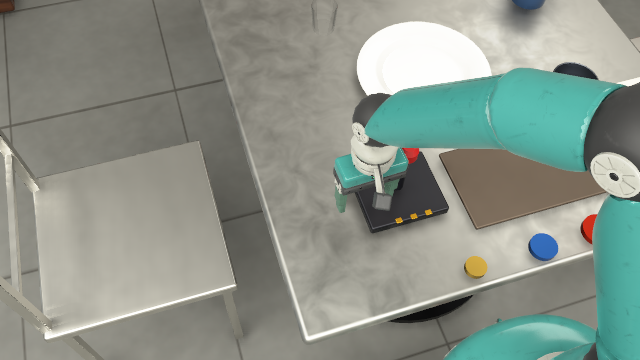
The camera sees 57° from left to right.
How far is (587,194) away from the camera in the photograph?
3.831 feet

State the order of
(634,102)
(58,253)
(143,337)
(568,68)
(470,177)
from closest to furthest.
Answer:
1. (634,102)
2. (470,177)
3. (568,68)
4. (58,253)
5. (143,337)

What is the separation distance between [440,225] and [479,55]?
1.461 feet

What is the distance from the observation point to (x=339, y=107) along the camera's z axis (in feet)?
4.184

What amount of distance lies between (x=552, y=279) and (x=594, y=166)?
1.528 metres

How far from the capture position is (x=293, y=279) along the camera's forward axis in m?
1.067

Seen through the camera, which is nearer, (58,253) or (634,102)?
(634,102)

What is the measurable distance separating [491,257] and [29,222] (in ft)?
5.027

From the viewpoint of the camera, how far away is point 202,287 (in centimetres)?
137.9

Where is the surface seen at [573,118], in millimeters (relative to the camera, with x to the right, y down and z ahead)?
(220, -53, 514)

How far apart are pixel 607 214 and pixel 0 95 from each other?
2261 mm

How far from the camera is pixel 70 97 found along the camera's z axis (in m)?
2.225

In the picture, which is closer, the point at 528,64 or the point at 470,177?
the point at 470,177

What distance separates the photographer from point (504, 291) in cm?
187.4

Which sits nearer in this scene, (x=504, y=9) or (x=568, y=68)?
(x=568, y=68)

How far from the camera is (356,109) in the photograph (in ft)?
2.758

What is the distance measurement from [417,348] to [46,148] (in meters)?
1.445

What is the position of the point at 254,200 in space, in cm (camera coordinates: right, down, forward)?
(-22.3, 7.0, 201.9)

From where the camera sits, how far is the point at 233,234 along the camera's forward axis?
1949 mm

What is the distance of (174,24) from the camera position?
2.440m

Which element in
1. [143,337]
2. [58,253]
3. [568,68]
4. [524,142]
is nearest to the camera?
[524,142]

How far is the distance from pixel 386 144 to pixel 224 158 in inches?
52.68

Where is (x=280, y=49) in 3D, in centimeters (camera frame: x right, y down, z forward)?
(-9.1, -29.9, 135.8)
